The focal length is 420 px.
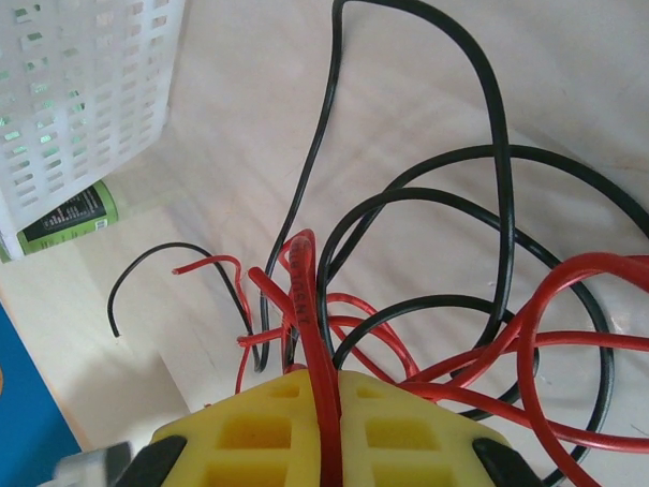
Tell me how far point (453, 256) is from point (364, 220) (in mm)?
34

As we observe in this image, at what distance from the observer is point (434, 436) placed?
0.066m

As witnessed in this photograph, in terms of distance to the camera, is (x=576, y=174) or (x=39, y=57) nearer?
(x=576, y=174)

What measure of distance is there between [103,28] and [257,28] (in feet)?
0.191

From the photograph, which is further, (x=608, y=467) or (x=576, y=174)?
(x=608, y=467)

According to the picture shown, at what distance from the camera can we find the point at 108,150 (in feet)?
0.730

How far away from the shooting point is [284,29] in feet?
0.515

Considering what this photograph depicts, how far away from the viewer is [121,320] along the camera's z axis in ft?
2.009

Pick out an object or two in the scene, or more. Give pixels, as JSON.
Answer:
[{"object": "red cable", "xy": [308, 294]}]

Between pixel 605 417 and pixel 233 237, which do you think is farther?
pixel 233 237

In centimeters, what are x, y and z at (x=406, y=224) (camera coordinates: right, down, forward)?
(2.9, -0.7, 15.2)

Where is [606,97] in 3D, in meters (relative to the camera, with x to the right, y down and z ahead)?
(0.063, -0.033, 0.093)

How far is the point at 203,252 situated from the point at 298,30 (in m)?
0.190

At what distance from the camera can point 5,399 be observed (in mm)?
519

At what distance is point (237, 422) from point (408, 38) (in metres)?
0.111

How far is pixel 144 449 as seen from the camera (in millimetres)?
61

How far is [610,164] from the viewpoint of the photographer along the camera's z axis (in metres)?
0.098

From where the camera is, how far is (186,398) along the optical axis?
1.876 ft
